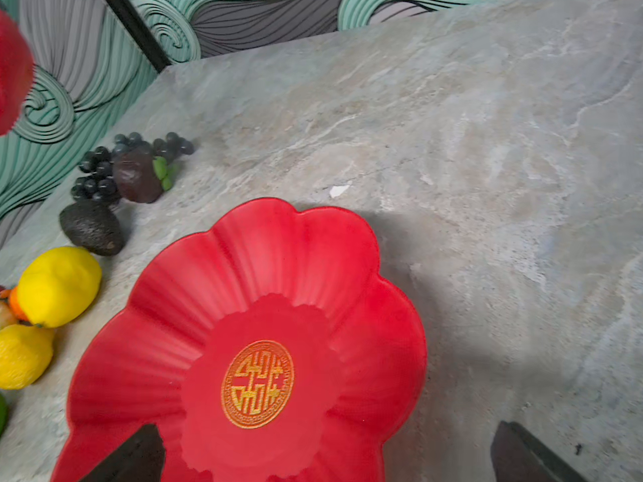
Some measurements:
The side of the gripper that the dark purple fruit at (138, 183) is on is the left.
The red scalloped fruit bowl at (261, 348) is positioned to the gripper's left.
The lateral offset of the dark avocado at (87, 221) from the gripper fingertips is 27.2 cm to the left.
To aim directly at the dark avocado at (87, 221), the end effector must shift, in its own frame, down.
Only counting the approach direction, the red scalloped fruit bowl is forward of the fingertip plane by 14.3 cm.
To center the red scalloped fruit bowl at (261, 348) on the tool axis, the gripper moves 4.9 cm to the left and 9.8 cm down.
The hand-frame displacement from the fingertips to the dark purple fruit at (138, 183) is 22.8 cm to the left, 3.3 cm down and 34.6 cm forward.
